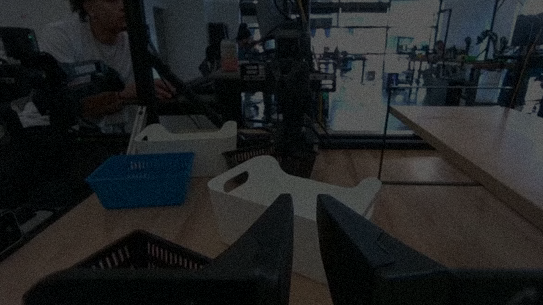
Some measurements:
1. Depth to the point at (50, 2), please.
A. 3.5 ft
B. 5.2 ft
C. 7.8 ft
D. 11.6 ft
C
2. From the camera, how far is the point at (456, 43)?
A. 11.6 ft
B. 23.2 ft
A
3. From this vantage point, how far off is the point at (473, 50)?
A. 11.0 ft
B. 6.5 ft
A
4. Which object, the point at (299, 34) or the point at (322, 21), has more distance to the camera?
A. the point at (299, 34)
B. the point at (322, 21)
B
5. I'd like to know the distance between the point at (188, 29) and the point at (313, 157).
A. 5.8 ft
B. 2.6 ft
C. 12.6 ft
C
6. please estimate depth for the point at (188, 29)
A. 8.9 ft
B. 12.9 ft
B
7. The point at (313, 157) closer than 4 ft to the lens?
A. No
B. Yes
B
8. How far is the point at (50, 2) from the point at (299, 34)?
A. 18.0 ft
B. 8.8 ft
B
